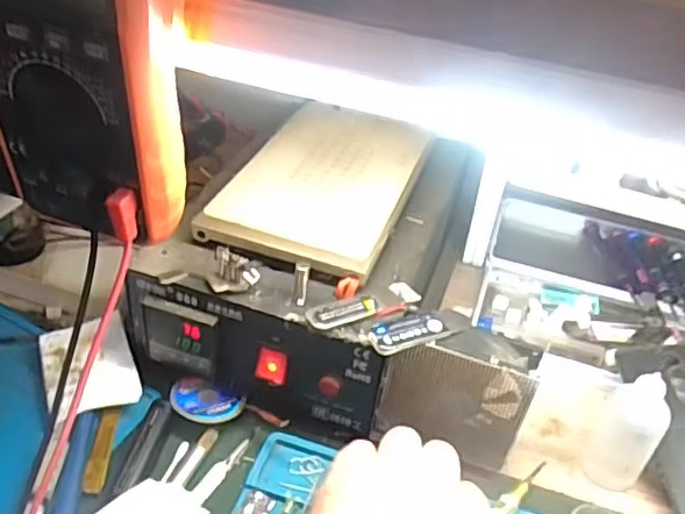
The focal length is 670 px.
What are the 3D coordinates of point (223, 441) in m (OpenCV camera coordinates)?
(-0.071, 0.111, 0.404)

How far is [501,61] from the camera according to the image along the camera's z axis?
0.51 meters

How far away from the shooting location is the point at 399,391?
392 mm

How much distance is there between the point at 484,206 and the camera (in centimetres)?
56.6

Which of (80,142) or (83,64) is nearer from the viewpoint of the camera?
(83,64)

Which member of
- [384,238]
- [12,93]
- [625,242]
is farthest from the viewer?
[625,242]

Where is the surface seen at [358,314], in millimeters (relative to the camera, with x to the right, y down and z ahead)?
(9, 32, 376)

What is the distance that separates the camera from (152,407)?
403 mm

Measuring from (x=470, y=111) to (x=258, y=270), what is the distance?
0.23 m

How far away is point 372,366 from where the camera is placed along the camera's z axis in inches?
14.84

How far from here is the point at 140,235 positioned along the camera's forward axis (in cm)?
32.7

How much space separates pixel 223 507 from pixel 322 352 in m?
0.10

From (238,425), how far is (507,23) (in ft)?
1.12

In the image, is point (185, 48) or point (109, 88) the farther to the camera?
point (185, 48)

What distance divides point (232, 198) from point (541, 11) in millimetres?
263

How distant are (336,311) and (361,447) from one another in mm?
77

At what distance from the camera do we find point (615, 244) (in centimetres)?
58.4

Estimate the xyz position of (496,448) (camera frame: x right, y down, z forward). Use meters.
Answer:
(0.089, 0.112, 0.392)

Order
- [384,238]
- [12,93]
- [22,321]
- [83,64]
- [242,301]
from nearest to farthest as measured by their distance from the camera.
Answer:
1. [83,64]
2. [12,93]
3. [242,301]
4. [384,238]
5. [22,321]

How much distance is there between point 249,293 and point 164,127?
117mm

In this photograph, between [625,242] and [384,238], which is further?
[625,242]

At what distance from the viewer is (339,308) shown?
1.237ft

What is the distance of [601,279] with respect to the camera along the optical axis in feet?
1.79
